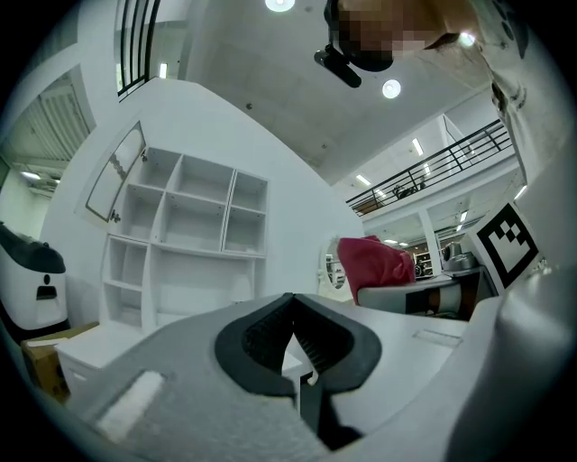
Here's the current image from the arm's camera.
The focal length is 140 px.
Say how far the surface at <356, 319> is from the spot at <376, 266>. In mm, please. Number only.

106

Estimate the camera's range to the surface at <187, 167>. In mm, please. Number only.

833

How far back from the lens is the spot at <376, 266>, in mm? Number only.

144

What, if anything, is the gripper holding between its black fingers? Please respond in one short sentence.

The gripper does not appear to be holding anything.

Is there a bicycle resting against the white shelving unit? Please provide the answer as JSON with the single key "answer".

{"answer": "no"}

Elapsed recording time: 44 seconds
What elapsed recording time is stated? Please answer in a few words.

44 seconds

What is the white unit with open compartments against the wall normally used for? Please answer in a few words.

Storing or displaying items

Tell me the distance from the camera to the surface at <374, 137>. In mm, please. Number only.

3702

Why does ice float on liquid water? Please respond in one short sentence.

Ice floats because it is less dense than liquid water.

